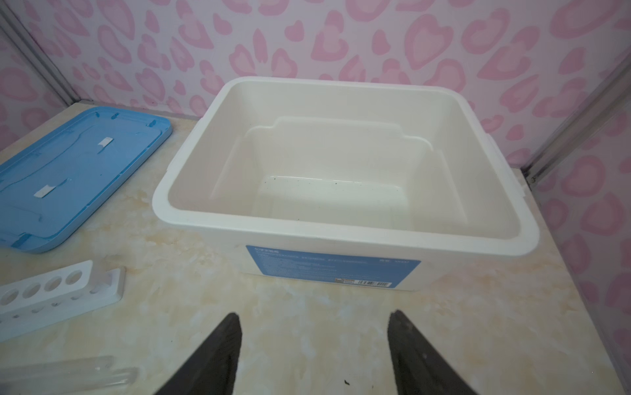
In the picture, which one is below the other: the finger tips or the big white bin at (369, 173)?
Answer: the finger tips
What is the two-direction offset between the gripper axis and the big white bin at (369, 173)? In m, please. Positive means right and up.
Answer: 0.108, -0.062
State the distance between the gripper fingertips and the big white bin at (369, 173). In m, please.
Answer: 0.350
